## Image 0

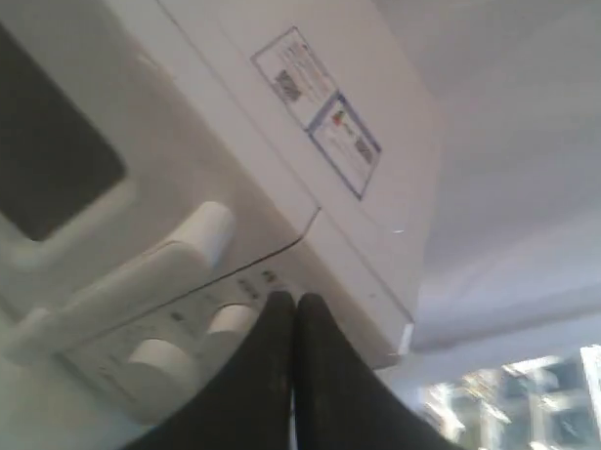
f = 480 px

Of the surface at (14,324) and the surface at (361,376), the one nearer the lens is the surface at (361,376).
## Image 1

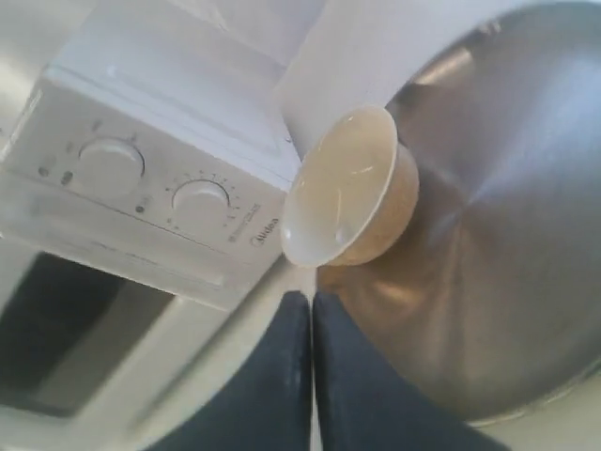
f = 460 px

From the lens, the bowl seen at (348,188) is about 36.6 cm away.
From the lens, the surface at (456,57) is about 31.5 cm away.
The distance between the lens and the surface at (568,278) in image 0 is 70.6 cm.
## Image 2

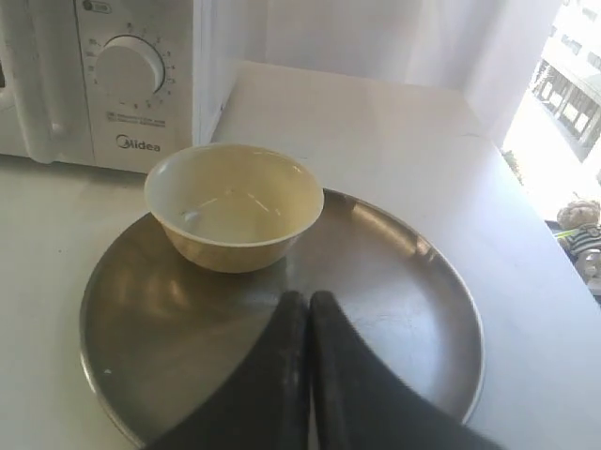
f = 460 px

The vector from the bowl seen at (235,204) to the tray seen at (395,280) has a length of 13.7 cm.
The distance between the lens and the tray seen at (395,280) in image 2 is 32.5 cm.
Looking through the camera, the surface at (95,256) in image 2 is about 31.2 cm away.
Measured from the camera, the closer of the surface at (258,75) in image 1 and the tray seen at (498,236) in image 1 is the tray seen at (498,236) in image 1.
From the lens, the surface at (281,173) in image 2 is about 36.6 cm away.
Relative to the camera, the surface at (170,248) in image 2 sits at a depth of 32.1 cm.
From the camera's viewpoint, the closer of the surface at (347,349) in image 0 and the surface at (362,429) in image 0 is the surface at (362,429) in image 0.
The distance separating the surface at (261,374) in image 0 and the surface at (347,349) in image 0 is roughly 1.9 cm.
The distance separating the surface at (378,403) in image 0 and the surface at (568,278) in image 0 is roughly 73.6 cm.
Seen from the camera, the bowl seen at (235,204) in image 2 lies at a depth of 36.7 cm.
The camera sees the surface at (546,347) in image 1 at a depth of 18.7 cm.
